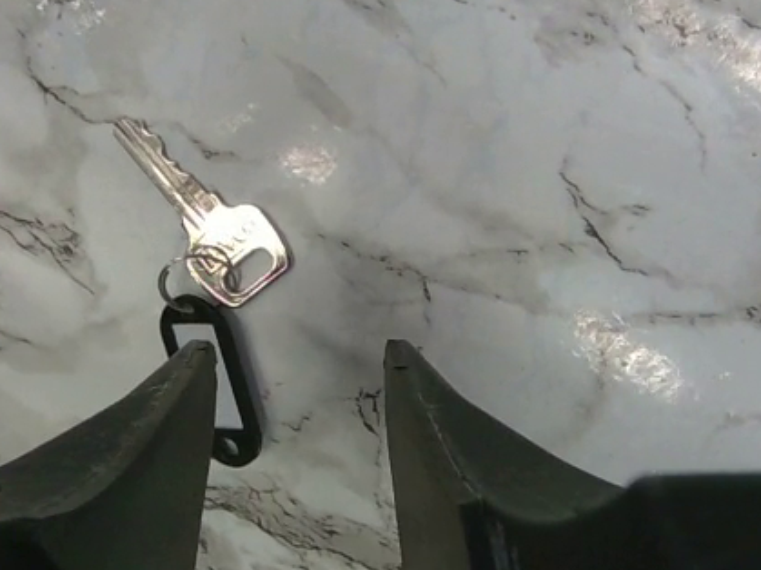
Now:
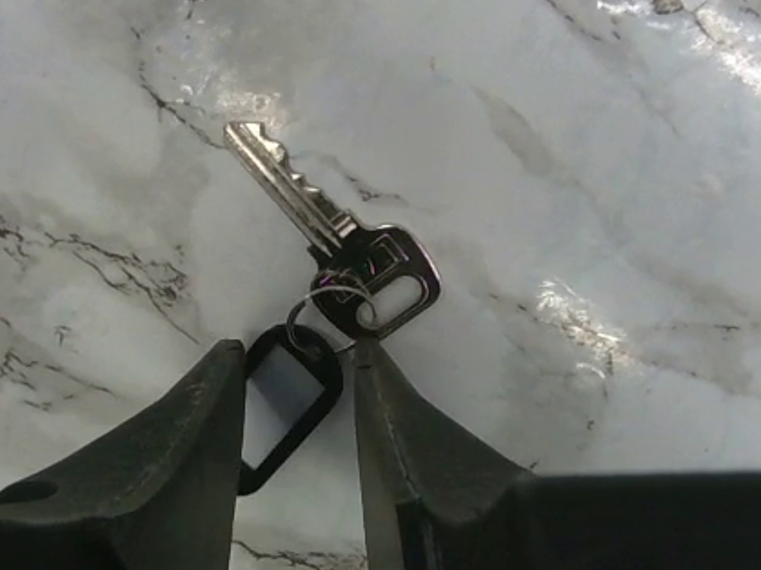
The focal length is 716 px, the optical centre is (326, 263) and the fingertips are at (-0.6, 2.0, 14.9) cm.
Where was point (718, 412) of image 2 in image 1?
[526, 331]
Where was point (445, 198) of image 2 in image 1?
[269, 152]
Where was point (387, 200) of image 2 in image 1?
[225, 157]
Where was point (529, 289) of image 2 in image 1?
[348, 227]
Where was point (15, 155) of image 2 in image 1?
out of view
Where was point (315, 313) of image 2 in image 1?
[191, 276]
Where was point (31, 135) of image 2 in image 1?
out of view
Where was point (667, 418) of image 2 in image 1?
[483, 339]
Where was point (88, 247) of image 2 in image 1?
[1, 215]
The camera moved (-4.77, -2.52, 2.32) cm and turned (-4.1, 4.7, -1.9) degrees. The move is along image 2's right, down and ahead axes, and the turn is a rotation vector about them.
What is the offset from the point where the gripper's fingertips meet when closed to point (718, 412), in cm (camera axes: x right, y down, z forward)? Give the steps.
Match in image 1: (526, 331)
Lens distortion: small
Without the rotation = (526, 331) rotated by (4.1, -4.7, 1.9) degrees = (462, 284)
Parallax in x = 462 - 718 = -256 px
Pixels from centre = 462 - 326 = 136 px
Depth = (focal length * move right - pixels from centre * move ahead) / parallax = (716 * (-4.77) - 136 * 2.32) / (-256) = (-3415.32 - 315.52) / (-256) = -3730.84 / (-256) = 14.6 cm
Right of the camera = (x - centre x) * depth / focal length = (718 - 326) * 14.6 / 716 = 8.0 cm
Down from the camera = (y - centre y) * depth / focal length = (412 - 263) * 14.6 / 716 = 3.0 cm
From the fingertips = (right, down, depth) - fingertips = (8.0, 3.0, 14.6) - (-0.6, 2.0, 14.9) = (8.6, 1.0, -0.3) cm
Would closing now pinch that exact spot? no
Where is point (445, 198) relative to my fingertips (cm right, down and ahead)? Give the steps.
Match in image 1: (269, 152)
Lens distortion: small
Without the rotation = (269, 152) rotated by (4.1, -4.7, 1.9) degrees = (213, 95)
Parallax in x = 213 - 445 = -232 px
Pixels from centre = 213 - 326 = -113 px
Depth = (focal length * move right - pixels from centre * move ahead) / parallax = (716 * (-4.77) - (-113) * 2.32) / (-232) = (-3415.32 - (-262.16)) / (-232) = -3153.16 / (-232) = 13.6 cm
Right of the camera = (x - centre x) * depth / focal length = (445 - 326) * 13.6 / 716 = 2.3 cm
Down from the camera = (y - centre y) * depth / focal length = (198 - 263) * 13.6 / 716 = -1.2 cm
From the fingertips = (right, down, depth) - fingertips = (2.3, -1.2, 13.6) - (-0.6, 2.0, 14.9) = (2.9, -3.2, -1.3) cm
Would closing now pinch that exact spot? no
